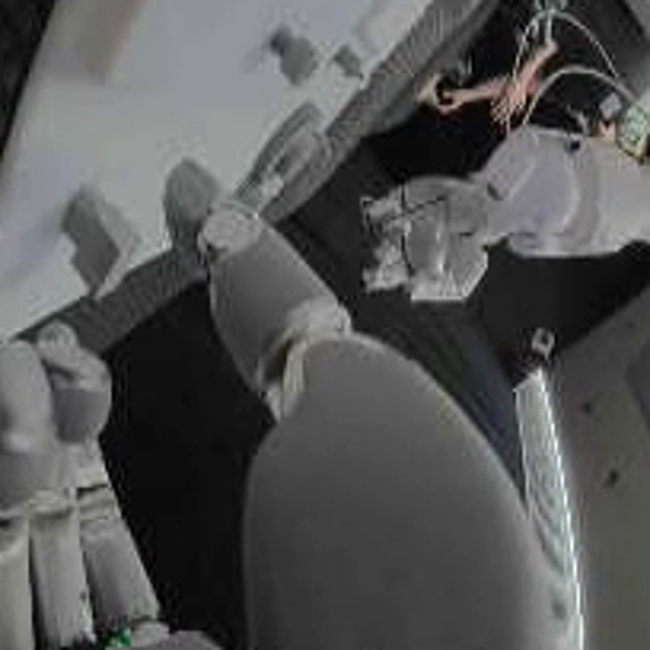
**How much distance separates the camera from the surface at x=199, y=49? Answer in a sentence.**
Seen from the camera, the surface at x=199, y=49 lies at a depth of 10.6 cm.

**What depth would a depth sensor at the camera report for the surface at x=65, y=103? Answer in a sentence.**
The camera is separated from the surface at x=65, y=103 by 8.9 cm.

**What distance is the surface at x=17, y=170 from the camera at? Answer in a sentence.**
Looking through the camera, the surface at x=17, y=170 is about 8.9 cm away.

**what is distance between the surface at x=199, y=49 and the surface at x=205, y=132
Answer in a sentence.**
Taking depth into account, the surface at x=199, y=49 and the surface at x=205, y=132 are 8.1 cm apart.

